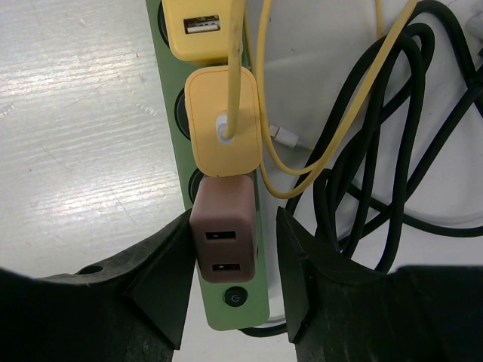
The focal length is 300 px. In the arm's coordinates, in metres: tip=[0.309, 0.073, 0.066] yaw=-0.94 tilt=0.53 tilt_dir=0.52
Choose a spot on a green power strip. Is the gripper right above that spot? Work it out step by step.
Green power strip: pixel (223, 317)
Spot straight below the gripper: (237, 216)
Offset right in the picture ~ -0.010 m
Offset up in the picture ~ -0.094 m
Picture right, in the arm's axes = (cos(yaw), sin(yaw)) = (cos(-0.94), sin(-0.94)) = (0.590, -0.808)
Picture up, in the arm's axes = (-sin(yaw), cos(yaw)) = (0.808, 0.590)
Move = offset right * picture right + offset up * picture up = -0.010 * (0.590, -0.808) + (-0.094) * (0.808, 0.590) = (-0.082, -0.047) m
Target = tip + move = (0.309, 0.073) + (-0.082, -0.047) = (0.227, 0.026) m
Length of the move = sqrt((-0.082)**2 + (-0.047)**2) = 0.095 m
Lined up (within 0.02 m)? 0.095 >= 0.02, so no
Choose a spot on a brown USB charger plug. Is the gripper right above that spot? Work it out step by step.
Brown USB charger plug: pixel (223, 214)
Spot straight below the gripper: (237, 216)
Offset right in the picture ~ -0.005 m
Offset up in the picture ~ 0.015 m
Picture right, in the arm's axes = (cos(yaw), sin(yaw)) = (cos(-0.94), sin(-0.94)) = (0.590, -0.808)
Picture up, in the arm's axes = (-sin(yaw), cos(yaw)) = (0.808, 0.590)
Move = offset right * picture right + offset up * picture up = -0.005 * (0.590, -0.808) + 0.015 * (0.808, 0.590) = (0.009, 0.013) m
Target = tip + move = (0.309, 0.073) + (0.009, 0.013) = (0.318, 0.086) m
Length of the move = sqrt(0.009**2 + 0.013**2) = 0.016 m
Lined up (within 0.02 m)? 0.016 < 0.02, so yes
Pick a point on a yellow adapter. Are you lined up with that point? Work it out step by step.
Yellow adapter: pixel (220, 157)
Spot straight below the gripper: (237, 216)
Offset right in the picture ~ -0.006 m
Offset up in the picture ~ 0.036 m
Picture right, in the arm's axes = (cos(yaw), sin(yaw)) = (cos(-0.94), sin(-0.94)) = (0.590, -0.808)
Picture up, in the arm's axes = (-sin(yaw), cos(yaw)) = (0.808, 0.590)
Move = offset right * picture right + offset up * picture up = -0.006 * (0.590, -0.808) + 0.036 * (0.808, 0.590) = (0.026, 0.026) m
Target = tip + move = (0.309, 0.073) + (0.026, 0.026) = (0.335, 0.099) m
Length of the move = sqrt(0.026**2 + 0.026**2) = 0.037 m
Lined up (within 0.02 m)? 0.037 >= 0.02, so no
